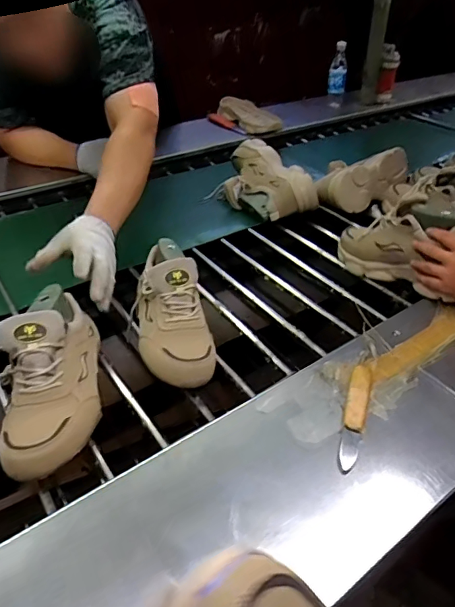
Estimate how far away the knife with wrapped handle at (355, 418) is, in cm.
59.6
